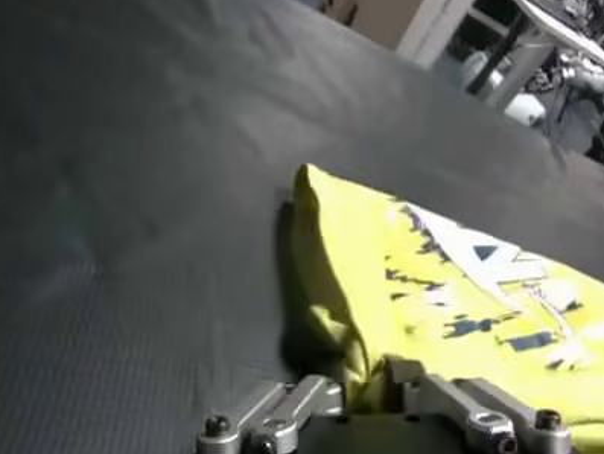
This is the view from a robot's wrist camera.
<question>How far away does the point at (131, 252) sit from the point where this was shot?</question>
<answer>22.5 cm</answer>
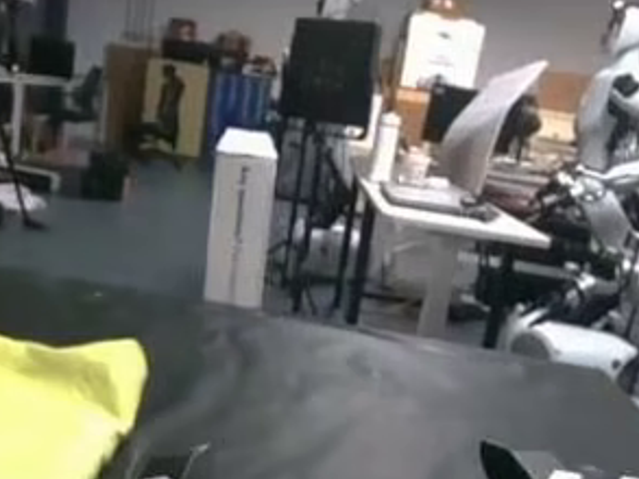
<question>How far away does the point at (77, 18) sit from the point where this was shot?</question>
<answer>728.2 cm</answer>
